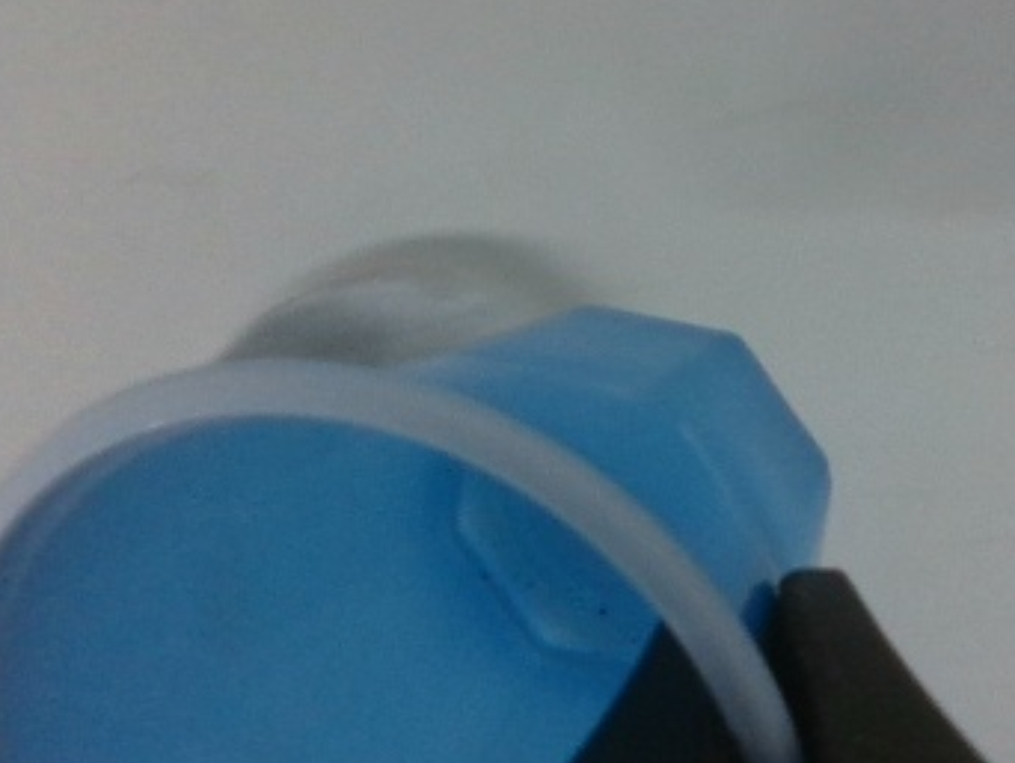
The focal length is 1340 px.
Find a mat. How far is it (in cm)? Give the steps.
Position in the image: (405, 301)
Endpoints: (221, 358), (544, 258)
Size in pixels = √((544 - 221)² + (358 - 258)²) = 338 px
Physical size ≈ 6.4 cm
Distance from the camera = focal length × physical size / size in pixels = 1340 × 6.4 / 338 = 25.4 cm
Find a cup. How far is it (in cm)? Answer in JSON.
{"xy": [378, 610], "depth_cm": 17.9}
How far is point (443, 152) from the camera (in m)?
0.240
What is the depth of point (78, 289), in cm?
25.5
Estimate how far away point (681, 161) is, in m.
0.231
